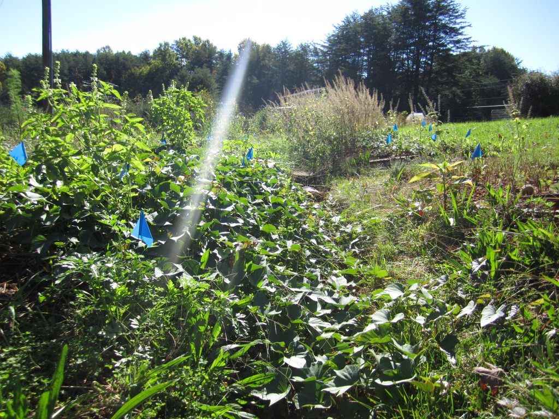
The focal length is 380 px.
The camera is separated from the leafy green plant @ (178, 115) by 315.3 centimetres.
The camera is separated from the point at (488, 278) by 201.9 centimetres.
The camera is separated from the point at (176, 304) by 174.5 centimetres.
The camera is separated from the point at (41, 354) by 153.8 centimetres.
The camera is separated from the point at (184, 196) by 228.7 centimetres.
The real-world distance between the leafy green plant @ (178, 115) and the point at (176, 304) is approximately 189.5 centimetres.
